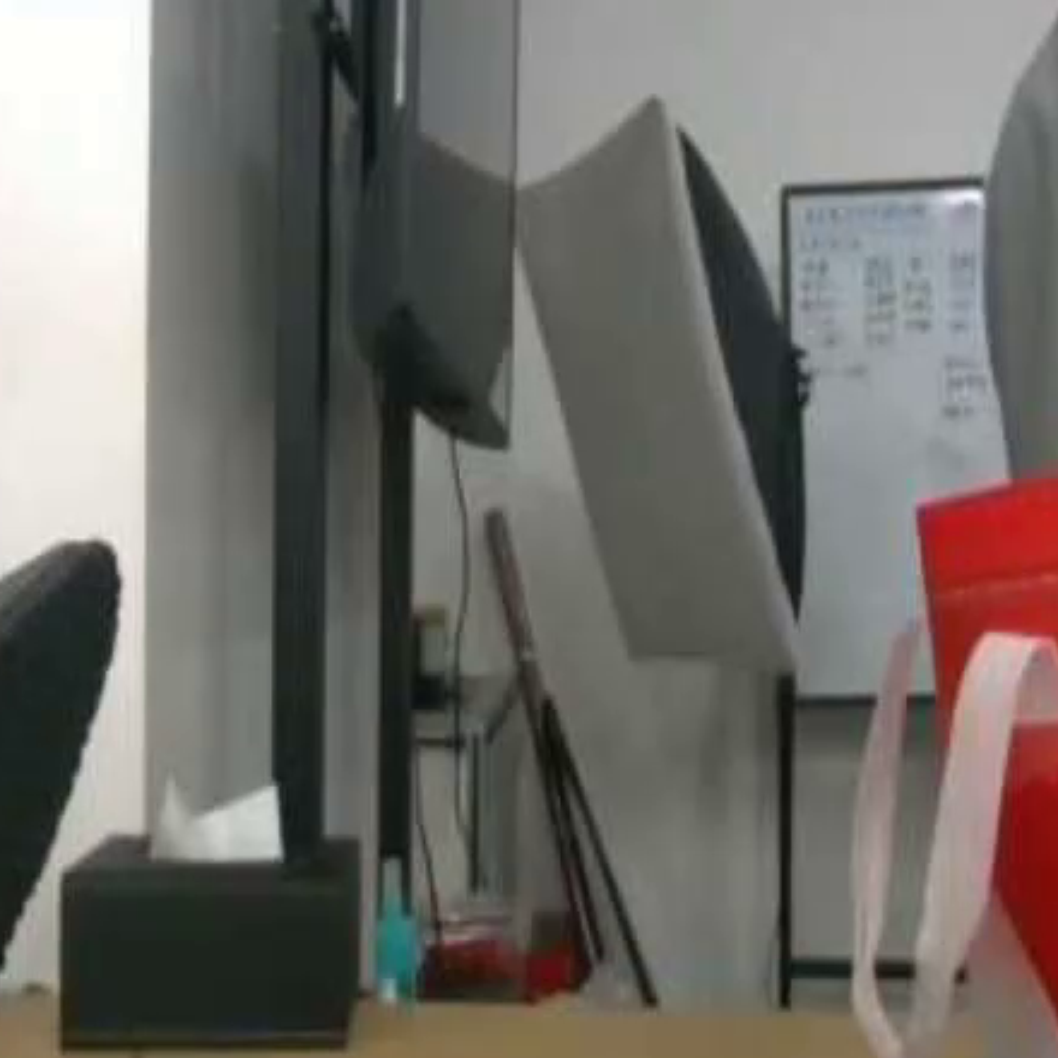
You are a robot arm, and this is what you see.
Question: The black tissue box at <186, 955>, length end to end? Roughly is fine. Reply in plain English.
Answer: Lengthwise, the black tissue box at <186, 955> comes in at around 206 millimeters.

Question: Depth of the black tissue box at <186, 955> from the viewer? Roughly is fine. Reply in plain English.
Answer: The black tissue box at <186, 955> sits 817 millimeters from the camera.

